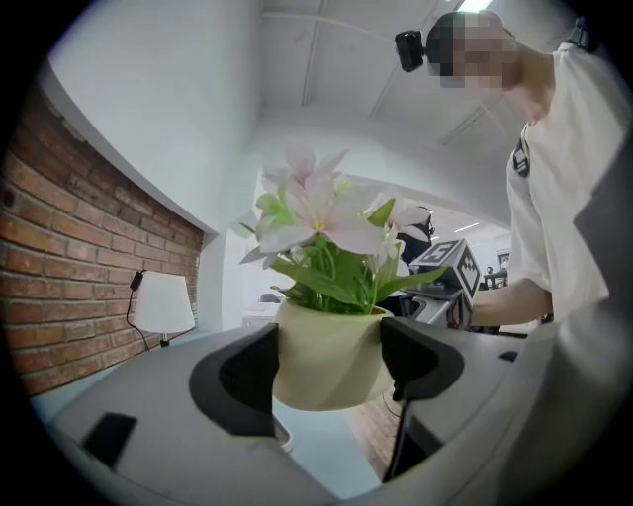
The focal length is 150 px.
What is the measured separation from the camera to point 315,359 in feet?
0.290

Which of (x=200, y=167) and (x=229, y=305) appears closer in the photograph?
(x=200, y=167)

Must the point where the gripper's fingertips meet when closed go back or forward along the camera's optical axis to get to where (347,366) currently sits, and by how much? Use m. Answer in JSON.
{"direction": "back", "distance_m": 0.022}

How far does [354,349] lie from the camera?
0.292 ft

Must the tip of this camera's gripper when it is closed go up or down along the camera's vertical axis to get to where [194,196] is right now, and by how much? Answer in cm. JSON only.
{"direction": "up", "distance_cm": 31.4}

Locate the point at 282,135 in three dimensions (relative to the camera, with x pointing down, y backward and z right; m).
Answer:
(-1.126, -1.251, -0.410)

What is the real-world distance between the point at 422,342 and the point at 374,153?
72.89 inches

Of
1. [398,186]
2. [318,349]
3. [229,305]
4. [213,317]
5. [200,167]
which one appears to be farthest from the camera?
[398,186]

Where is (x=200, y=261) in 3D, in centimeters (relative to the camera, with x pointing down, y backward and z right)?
(8.6, -83.6, -82.9)

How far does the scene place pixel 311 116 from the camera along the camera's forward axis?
138.0 cm

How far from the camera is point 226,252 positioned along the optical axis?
91.6cm

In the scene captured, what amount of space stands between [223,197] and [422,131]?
109.44 inches

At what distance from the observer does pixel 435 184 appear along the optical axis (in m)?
1.589

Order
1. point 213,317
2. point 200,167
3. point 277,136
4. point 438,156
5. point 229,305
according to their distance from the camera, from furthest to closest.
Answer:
point 438,156, point 277,136, point 229,305, point 213,317, point 200,167

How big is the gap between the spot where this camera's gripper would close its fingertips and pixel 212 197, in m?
1.000

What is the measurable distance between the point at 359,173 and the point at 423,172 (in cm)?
98.5

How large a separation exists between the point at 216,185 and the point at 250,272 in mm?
1506

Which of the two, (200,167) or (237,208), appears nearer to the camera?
(200,167)

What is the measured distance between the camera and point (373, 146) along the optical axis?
4.831ft

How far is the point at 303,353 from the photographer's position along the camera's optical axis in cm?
9.0

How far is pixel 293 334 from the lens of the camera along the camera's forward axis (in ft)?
0.308

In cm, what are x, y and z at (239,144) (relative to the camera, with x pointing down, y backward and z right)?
(-84.8, -97.6, -68.1)

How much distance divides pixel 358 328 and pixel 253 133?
70.01 inches

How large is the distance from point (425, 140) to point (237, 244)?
289.1cm

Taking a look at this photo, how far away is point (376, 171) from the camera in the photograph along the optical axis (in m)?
1.408

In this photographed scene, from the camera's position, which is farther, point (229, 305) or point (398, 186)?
point (398, 186)

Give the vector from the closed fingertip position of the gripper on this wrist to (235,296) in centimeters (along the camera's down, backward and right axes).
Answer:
(32.4, -92.3, -68.9)
